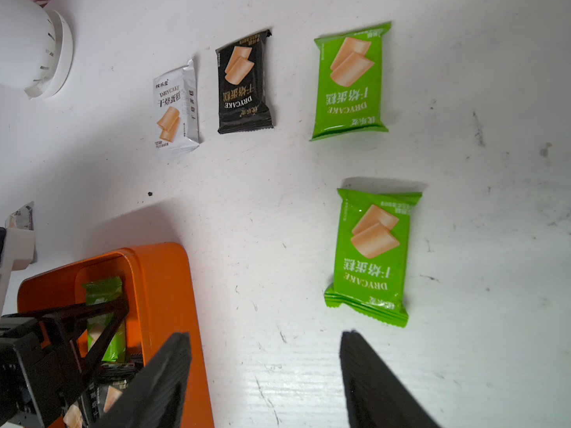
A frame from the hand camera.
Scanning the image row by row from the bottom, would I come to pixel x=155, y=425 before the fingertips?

yes

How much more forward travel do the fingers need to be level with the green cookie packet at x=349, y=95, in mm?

roughly 135 millimetres

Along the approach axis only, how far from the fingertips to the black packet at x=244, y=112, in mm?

roughly 165 millimetres

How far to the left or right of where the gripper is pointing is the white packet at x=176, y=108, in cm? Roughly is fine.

left by 8 centimetres

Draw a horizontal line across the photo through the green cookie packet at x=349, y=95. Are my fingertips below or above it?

below

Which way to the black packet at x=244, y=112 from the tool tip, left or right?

left

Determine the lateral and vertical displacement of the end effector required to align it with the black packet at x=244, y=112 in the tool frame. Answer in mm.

left by 16 millimetres, up by 47 millimetres

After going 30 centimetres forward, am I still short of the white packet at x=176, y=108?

no

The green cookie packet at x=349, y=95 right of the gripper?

yes

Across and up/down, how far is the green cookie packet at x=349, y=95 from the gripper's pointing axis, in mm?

right by 60 millimetres, up by 63 millimetres

